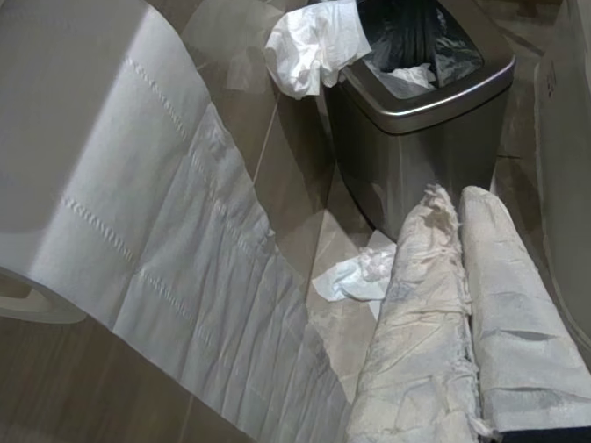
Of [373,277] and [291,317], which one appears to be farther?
[373,277]

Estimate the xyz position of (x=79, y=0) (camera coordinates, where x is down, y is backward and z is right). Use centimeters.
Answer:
(-7.1, -20.0, -6.7)

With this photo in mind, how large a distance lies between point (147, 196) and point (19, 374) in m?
0.141

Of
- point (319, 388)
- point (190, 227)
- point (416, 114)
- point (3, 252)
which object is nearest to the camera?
point (3, 252)

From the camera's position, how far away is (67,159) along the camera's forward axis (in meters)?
0.179

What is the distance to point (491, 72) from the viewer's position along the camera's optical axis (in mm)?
569

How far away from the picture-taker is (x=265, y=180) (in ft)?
2.005

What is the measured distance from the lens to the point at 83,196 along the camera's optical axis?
0.591 ft

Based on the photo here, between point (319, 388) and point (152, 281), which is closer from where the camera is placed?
point (152, 281)

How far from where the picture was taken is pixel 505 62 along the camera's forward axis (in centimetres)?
57.8

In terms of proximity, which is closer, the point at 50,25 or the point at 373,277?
the point at 50,25

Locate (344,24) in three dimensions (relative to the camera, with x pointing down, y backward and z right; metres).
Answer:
(-0.205, -0.600, 0.053)

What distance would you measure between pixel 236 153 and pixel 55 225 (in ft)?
0.350

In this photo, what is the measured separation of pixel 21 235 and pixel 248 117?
398 millimetres

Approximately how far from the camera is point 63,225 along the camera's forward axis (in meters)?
0.173

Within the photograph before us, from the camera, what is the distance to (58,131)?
18.1 centimetres

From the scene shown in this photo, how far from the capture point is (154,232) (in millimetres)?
217

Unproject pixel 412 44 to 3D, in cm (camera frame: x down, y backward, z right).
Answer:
(-23.2, -73.9, 15.4)

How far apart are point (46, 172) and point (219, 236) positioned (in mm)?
104

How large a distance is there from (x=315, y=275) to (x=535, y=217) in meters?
0.335

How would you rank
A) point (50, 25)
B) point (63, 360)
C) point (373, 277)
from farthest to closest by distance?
1. point (373, 277)
2. point (63, 360)
3. point (50, 25)

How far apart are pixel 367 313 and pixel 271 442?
41.6cm

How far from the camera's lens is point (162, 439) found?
432 millimetres
